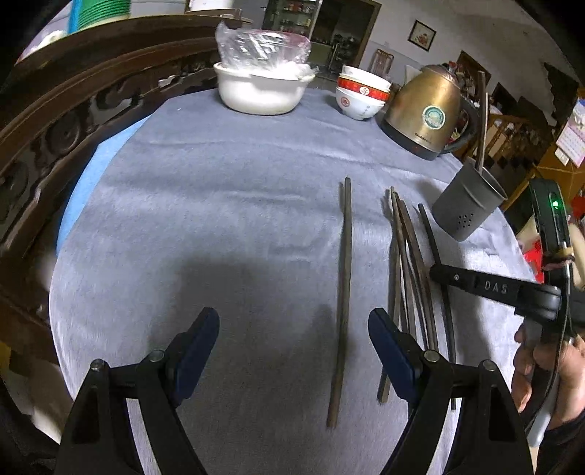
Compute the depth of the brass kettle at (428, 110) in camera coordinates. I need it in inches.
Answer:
12.6
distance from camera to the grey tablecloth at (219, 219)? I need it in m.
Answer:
0.189
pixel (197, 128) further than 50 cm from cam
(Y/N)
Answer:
N
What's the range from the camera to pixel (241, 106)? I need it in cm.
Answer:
31.7
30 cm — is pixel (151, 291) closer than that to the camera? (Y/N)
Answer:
Y
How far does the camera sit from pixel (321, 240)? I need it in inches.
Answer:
7.9
